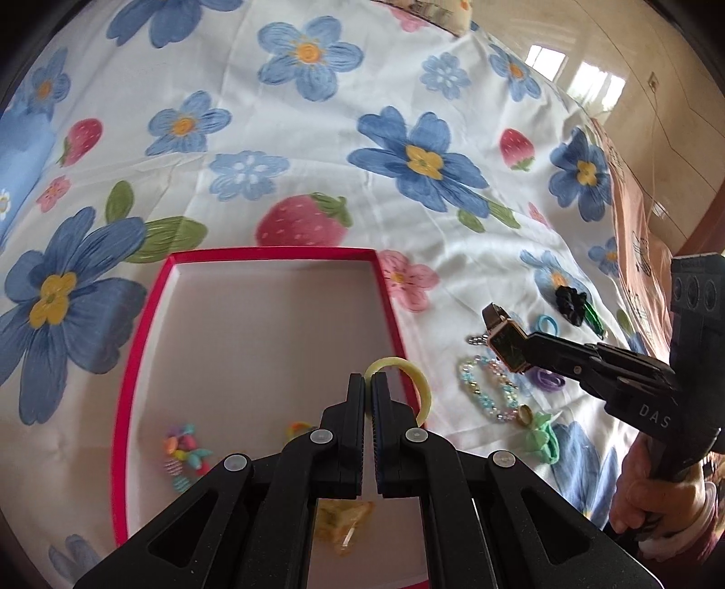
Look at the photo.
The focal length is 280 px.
For this image, is the spot at pixel (345, 284) less than 0.5m away from the camera? (Y/N)

Y.

In the actual world, the spot at pixel (405, 126) is how far from the spot at pixel (340, 392)?

0.487m.

Straight-line distance, the spot at pixel (358, 136) to the spot at pixel (522, 140)?

0.417m.

what depth is the spot at pixel (291, 430) at

0.179m.

Looking at this photo, is the spot at pixel (358, 136) farther from the camera than the spot at pixel (340, 392)? (Y/N)

Y.

Tell me how far into the scene the spot at pixel (463, 356) sits, measured from the camera.

0.257m.

